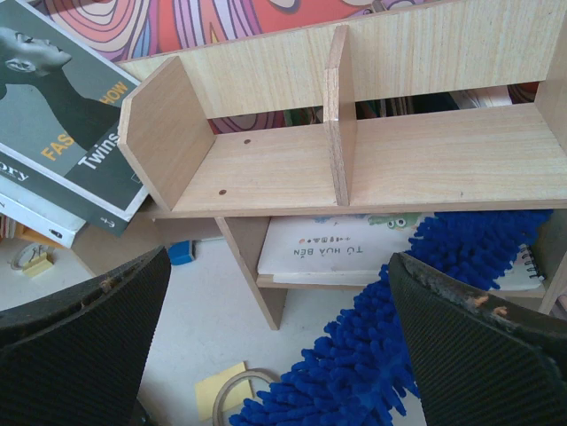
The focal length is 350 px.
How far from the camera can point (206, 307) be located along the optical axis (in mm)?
582

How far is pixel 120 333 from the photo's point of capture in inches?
4.12

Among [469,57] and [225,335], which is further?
[225,335]

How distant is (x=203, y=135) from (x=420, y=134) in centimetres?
25.2

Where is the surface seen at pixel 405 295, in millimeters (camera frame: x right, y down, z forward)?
(46, 29, 131)

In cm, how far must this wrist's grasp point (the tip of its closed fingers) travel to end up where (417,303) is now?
5.8

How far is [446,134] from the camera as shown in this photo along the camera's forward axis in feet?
1.169

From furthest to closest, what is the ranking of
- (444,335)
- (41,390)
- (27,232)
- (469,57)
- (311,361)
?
(27,232)
(469,57)
(311,361)
(444,335)
(41,390)

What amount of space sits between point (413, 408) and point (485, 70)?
14.92 inches

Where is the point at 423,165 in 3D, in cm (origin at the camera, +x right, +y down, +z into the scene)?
(13.4, -4.9, 33.2)

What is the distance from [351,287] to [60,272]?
63.1cm

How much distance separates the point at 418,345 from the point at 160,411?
0.469 m

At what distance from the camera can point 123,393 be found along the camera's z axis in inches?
4.24

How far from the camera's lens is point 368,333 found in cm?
30.5

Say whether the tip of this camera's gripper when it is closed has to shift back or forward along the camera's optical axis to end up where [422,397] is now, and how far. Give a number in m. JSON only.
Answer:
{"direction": "back", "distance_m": 0.034}

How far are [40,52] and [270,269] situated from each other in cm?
34.0

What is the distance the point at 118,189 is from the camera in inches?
13.42

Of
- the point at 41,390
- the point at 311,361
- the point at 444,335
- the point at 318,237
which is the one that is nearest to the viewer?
the point at 41,390

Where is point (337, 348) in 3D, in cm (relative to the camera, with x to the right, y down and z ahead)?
(4.8, 11.5, 30.6)

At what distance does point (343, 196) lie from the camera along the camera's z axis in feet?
1.028

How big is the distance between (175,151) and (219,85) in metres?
0.095

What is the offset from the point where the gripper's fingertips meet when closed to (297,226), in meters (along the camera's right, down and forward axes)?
(0.021, -0.004, 0.320)

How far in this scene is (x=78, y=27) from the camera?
0.646 metres

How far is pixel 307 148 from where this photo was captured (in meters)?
0.397

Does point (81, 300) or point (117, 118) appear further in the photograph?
point (117, 118)

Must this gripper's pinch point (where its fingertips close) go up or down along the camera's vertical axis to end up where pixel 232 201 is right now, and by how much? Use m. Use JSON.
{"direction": "up", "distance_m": 0.033}

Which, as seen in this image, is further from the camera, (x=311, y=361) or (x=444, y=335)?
(x=311, y=361)
